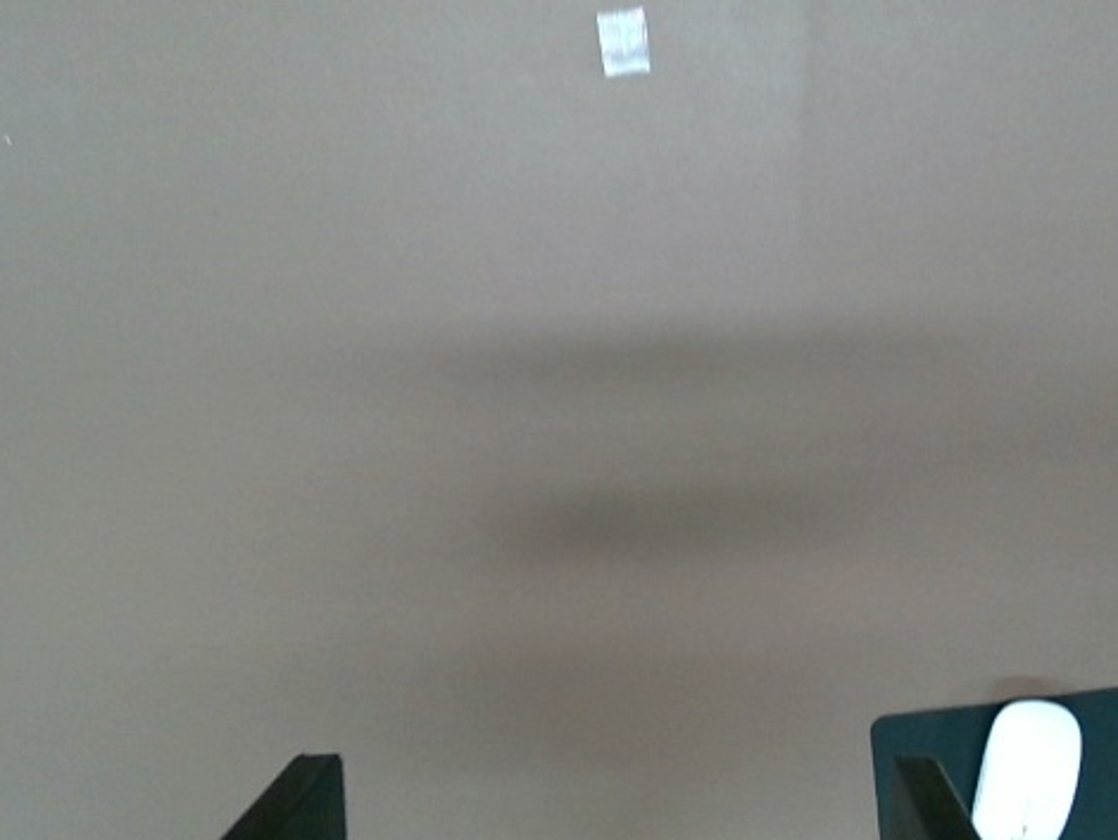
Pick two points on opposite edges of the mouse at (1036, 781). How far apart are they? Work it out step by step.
Physical size ≈ 6.1 cm
Edges: (980, 769), (1075, 790)
Apparent size = √((1075 - 980)² + (790 - 769)²) = 97 px
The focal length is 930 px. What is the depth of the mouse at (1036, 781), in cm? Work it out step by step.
Distance = focal length · physical size / apparent size = 930 · 6.1 / 97 = 58.5 cm
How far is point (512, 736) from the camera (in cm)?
58.3
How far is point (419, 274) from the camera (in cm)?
50.2
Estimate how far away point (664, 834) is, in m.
0.602
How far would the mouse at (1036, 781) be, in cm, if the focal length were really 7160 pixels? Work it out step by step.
Distance = focal length · physical size / apparent size = 7160 · 6.1 / 97 = 450.3 cm
